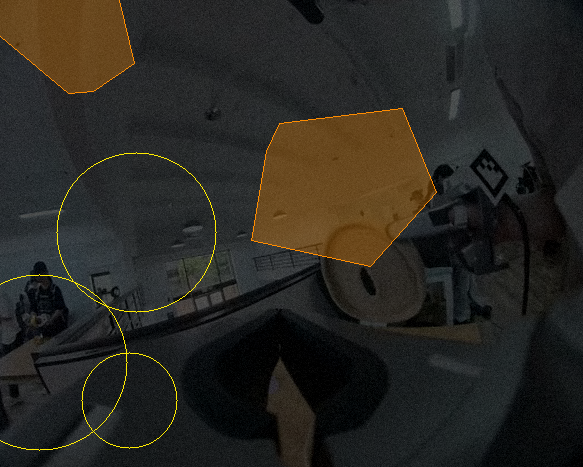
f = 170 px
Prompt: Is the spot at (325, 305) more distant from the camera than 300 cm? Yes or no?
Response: no

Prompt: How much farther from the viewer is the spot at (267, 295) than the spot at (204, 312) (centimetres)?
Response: 20.9

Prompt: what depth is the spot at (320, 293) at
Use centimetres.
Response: 109.0

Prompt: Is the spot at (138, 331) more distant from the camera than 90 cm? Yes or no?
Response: no

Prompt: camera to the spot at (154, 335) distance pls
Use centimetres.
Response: 42.8

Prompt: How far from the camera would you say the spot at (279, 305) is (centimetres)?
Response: 84.9

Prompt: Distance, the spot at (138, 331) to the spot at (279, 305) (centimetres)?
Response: 63.9

